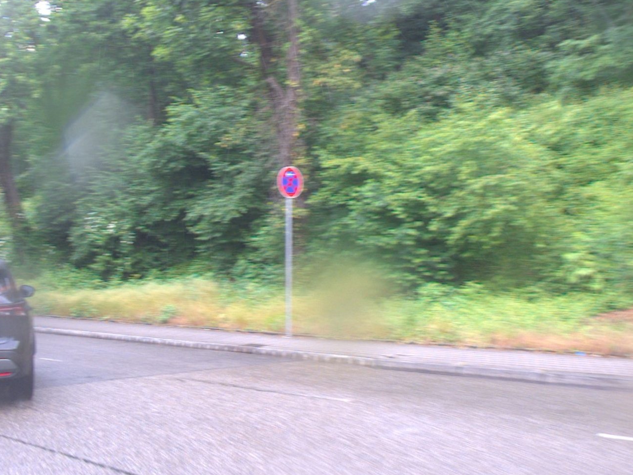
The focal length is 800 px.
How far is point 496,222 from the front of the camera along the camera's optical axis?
15897mm

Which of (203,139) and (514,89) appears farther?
(514,89)

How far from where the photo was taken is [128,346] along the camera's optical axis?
1606 centimetres

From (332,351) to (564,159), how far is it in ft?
32.2

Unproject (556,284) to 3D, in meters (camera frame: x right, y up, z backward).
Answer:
(4.77, -0.89, -15.61)

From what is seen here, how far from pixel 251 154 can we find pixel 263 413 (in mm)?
15603

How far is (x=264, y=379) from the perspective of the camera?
427 inches

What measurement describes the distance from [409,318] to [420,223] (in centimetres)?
306

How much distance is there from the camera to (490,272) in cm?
1869

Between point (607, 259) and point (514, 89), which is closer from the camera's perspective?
point (607, 259)

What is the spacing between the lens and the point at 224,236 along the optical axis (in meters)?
23.1

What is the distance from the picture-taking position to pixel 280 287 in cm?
2064

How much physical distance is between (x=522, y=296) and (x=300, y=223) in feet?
21.5

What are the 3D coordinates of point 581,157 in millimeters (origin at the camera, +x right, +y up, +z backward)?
(6310, 1816, -18708)

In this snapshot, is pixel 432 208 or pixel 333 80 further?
pixel 333 80

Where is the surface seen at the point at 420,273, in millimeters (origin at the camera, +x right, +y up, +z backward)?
(2307, -755, -17534)

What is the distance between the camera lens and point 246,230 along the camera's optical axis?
76.4 ft

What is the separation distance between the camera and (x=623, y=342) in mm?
11717

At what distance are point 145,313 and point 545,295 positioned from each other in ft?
31.7

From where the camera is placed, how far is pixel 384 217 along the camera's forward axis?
17570 mm

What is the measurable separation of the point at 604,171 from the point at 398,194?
17.3 feet

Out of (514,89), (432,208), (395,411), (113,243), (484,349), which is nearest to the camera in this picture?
(395,411)

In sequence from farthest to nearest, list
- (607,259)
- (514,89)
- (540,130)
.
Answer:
(514,89) → (540,130) → (607,259)
